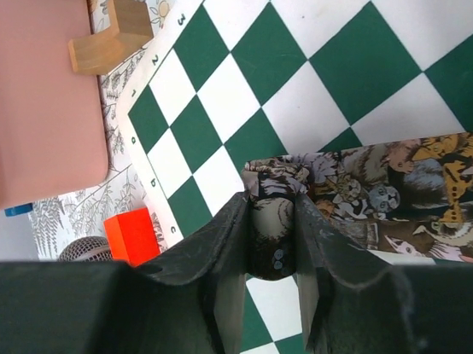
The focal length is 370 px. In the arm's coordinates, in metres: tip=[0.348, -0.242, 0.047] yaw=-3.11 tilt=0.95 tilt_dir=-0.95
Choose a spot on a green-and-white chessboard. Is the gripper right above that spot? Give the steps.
Green-and-white chessboard: pixel (337, 47)
Spot straight below the gripper: (316, 185)
Error right in the image: about 0.011 m
Error up in the image: about 0.063 m
Image right, in the arm's axes = (cos(yaw), sin(yaw)) = (cos(-3.11), sin(-3.11)) = (-1.000, -0.032)
Image up, in the arm's axes = (-sin(yaw), cos(yaw)) = (0.032, -1.000)
Move = error right * image right + error up * image up = 0.011 * (-1.000, -0.032) + 0.063 * (0.032, -1.000) = (-0.009, -0.063) m
Goal = tip + move = (0.348, -0.242) + (-0.009, -0.063) = (0.339, -0.305) m
Length of the move = sqrt((-0.009)^2 + (-0.063)^2) = 0.064 m
Lined up (within 0.02 m)? 0.064 >= 0.02, so no
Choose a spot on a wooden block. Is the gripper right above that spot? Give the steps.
Wooden block: pixel (101, 49)
Spot straight below the gripper: (316, 185)
Error right in the image: about -0.182 m
Error up in the image: about 0.079 m
Image right, in the arm's axes = (cos(yaw), sin(yaw)) = (cos(-3.11), sin(-3.11)) = (-1.000, -0.032)
Image up, in the arm's axes = (-sin(yaw), cos(yaw)) = (0.032, -1.000)
Move = error right * image right + error up * image up = -0.182 * (-1.000, -0.032) + 0.079 * (0.032, -1.000) = (0.185, -0.073) m
Goal = tip + move = (0.348, -0.242) + (0.185, -0.073) = (0.533, -0.315) m
Length of the move = sqrt(0.185^2 + (-0.073)^2) = 0.199 m
Lined up (within 0.02 m)? 0.199 >= 0.02, so no
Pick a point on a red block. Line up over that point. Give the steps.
Red block: pixel (128, 227)
Spot straight below the gripper: (316, 185)
Error right in the image: about -0.150 m
Error up in the image: about -0.049 m
Image right, in the arm's axes = (cos(yaw), sin(yaw)) = (cos(-3.11), sin(-3.11)) = (-1.000, -0.032)
Image up, in the arm's axes = (-sin(yaw), cos(yaw)) = (0.032, -1.000)
Move = error right * image right + error up * image up = -0.150 * (-1.000, -0.032) + (-0.049) * (0.032, -1.000) = (0.148, 0.054) m
Goal = tip + move = (0.348, -0.242) + (0.148, 0.054) = (0.496, -0.188) m
Length of the move = sqrt(0.148^2 + 0.054^2) = 0.158 m
Lined up already (within 0.02 m)? 0.158 >= 0.02, so no
